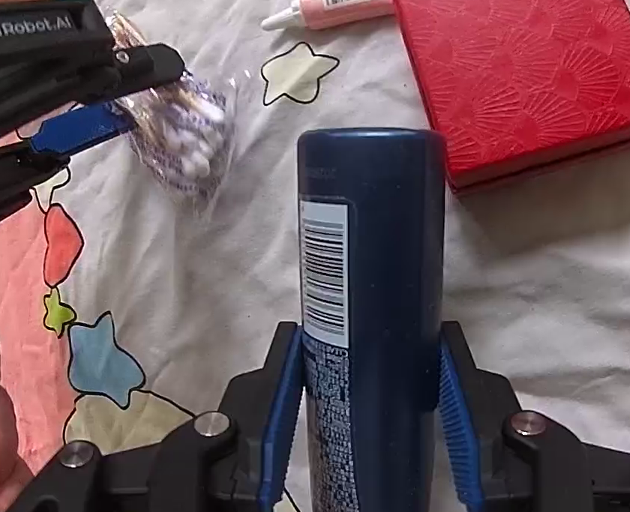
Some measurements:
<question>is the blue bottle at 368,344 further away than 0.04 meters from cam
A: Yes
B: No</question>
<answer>A</answer>
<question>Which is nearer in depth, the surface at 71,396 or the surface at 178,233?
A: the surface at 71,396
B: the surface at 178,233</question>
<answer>B</answer>
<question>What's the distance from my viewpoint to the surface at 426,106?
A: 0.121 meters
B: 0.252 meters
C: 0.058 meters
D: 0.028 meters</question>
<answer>A</answer>
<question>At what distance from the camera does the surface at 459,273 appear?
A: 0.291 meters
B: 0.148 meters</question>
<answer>B</answer>
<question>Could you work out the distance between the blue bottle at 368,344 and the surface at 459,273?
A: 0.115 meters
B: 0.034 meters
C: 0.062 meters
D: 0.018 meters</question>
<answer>C</answer>
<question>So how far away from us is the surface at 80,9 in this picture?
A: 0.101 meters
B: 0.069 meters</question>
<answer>A</answer>
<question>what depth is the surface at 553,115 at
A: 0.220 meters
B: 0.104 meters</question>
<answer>B</answer>
